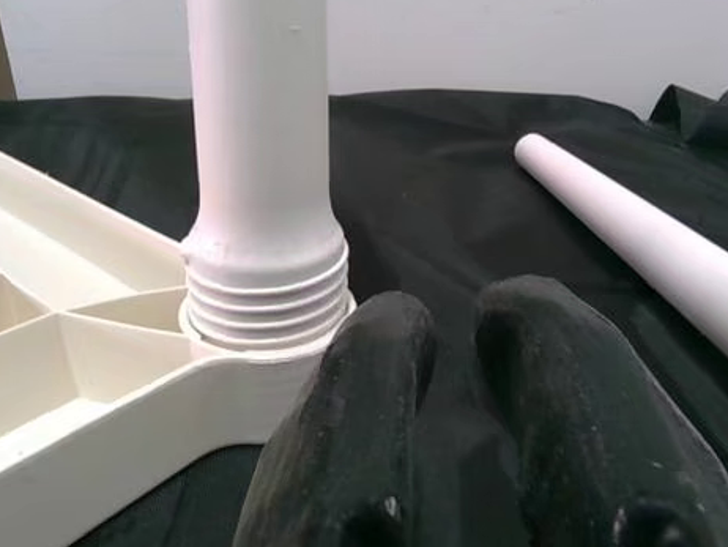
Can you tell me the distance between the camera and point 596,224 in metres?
0.315

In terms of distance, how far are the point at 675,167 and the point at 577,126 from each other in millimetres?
91

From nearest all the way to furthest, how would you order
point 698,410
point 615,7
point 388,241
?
point 698,410 → point 388,241 → point 615,7

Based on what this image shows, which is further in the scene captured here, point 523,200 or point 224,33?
point 523,200

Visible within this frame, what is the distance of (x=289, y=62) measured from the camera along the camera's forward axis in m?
0.148

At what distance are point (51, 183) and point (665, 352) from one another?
0.856ft

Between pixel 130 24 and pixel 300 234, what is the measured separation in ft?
1.425

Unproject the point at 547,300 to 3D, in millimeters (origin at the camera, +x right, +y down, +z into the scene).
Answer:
(24, 3, 81)

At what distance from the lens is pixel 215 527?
169 mm

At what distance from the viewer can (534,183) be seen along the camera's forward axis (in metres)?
0.404

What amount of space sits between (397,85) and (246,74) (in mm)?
411

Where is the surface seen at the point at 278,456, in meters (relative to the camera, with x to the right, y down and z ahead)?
(-0.009, 0.018, 0.066)

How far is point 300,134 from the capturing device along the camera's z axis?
156mm

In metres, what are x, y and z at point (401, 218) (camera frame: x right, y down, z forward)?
(0.021, -0.031, 0.349)

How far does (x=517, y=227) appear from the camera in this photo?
1.144 ft

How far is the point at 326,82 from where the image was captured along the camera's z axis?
157 millimetres

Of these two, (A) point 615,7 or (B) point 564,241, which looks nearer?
(B) point 564,241

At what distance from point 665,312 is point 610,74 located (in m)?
0.347

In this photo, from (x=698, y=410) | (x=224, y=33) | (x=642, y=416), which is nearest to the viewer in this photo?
(x=642, y=416)

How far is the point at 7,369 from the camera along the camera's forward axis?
0.598 feet

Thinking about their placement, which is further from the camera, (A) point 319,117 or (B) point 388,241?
(B) point 388,241

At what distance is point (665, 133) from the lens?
49.5 centimetres

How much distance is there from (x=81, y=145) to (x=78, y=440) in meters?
0.316
